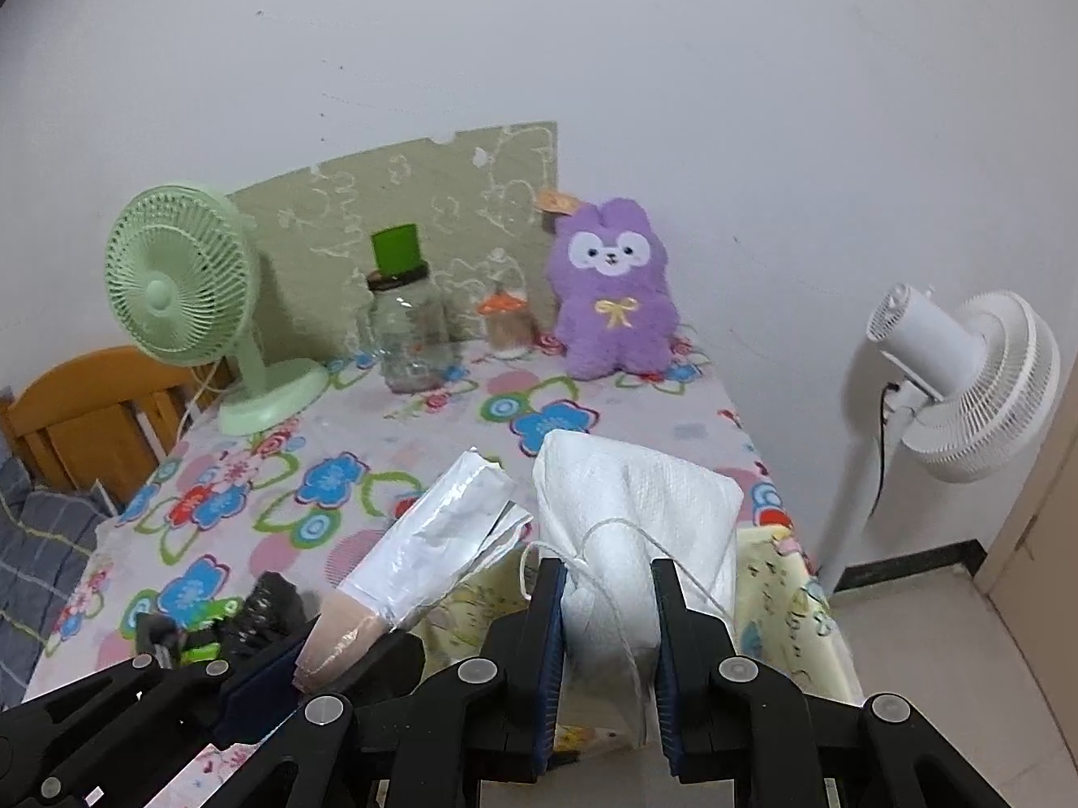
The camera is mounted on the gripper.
(1) If I put my fingers on the right side of the white floor fan, from the camera's view, are they between the white floor fan and the purple plush rabbit?
Solution: No.
(2) Which direction, right or left from the camera's perspective, does the white floor fan travel if someone pushes it directly toward the purple plush rabbit?
Solution: Left.
(3) With y measured upward from the image's bottom edge, is the y of the white floor fan greater than the y of the purple plush rabbit?
Solution: No.
